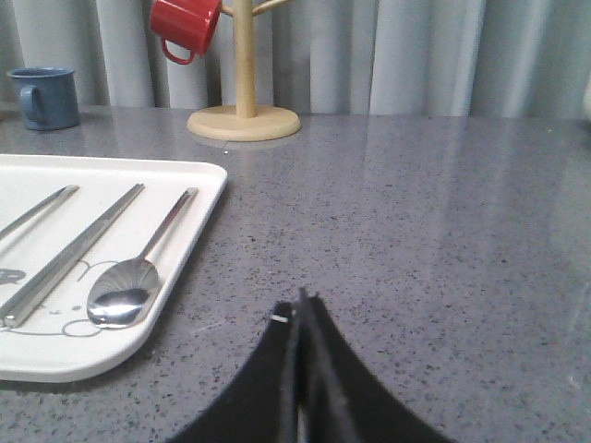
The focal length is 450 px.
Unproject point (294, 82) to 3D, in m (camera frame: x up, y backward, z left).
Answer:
(0.194, -0.690, -0.002)

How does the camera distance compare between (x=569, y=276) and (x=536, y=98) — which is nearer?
(x=569, y=276)

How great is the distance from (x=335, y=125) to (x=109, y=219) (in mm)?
365

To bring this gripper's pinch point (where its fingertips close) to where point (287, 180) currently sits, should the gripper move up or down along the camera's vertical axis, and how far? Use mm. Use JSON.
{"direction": "up", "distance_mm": 61}

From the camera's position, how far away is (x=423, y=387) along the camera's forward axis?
0.206m

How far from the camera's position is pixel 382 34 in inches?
24.83

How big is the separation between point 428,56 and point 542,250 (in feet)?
1.360

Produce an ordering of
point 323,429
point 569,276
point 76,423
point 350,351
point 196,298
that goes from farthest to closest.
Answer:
point 569,276 > point 196,298 > point 76,423 > point 350,351 > point 323,429

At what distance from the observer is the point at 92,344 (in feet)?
0.746

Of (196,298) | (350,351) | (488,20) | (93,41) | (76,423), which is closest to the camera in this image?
(350,351)

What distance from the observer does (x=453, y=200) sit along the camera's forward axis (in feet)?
1.301

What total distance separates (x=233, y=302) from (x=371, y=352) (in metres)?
0.083

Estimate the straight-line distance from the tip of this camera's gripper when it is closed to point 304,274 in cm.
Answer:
17.1

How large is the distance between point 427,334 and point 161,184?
0.278m

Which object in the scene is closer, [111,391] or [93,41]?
[111,391]

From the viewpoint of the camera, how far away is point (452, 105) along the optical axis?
673 millimetres

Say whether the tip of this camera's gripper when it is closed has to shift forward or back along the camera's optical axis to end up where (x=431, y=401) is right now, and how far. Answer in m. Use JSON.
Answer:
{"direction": "forward", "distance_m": 0.083}

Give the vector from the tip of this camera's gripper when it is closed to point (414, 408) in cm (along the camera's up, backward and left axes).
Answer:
(-5.3, -7.9, -4.9)

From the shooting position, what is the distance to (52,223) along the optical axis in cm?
34.5

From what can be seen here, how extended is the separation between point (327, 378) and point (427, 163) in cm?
43.8

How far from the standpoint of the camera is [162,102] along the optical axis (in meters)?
0.723

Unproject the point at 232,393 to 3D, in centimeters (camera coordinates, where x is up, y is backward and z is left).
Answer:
(-3.0, -7.4, 1.0)

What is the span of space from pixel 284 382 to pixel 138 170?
39.5cm

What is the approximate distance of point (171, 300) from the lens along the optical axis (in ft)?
0.868

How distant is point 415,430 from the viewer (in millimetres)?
62

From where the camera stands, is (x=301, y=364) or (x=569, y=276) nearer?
(x=301, y=364)

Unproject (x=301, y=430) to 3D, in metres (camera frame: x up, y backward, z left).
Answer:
(-0.053, -0.110, -0.002)
